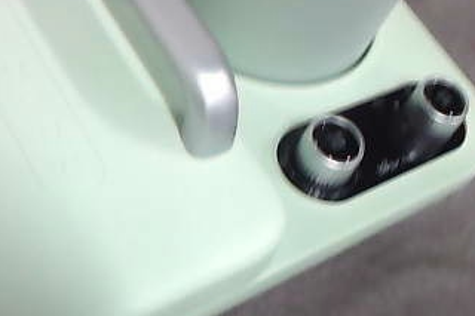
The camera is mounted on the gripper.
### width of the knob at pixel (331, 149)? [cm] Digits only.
3.3

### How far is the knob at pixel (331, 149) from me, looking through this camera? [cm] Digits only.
34.5

